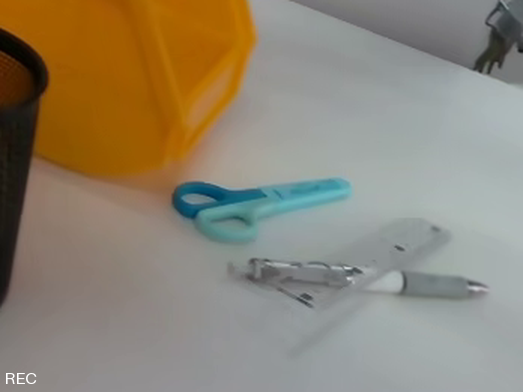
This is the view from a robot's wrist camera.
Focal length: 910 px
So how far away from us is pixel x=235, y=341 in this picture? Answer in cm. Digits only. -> 41.2
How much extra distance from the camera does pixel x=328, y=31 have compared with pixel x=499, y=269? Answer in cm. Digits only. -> 24.9
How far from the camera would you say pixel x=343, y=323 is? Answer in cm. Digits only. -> 44.7
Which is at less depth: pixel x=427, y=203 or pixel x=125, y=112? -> pixel x=125, y=112
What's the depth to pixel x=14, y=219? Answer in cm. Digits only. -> 36.8
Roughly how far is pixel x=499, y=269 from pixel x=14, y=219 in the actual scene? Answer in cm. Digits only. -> 29.0
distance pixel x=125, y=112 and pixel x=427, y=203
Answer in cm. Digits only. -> 21.4
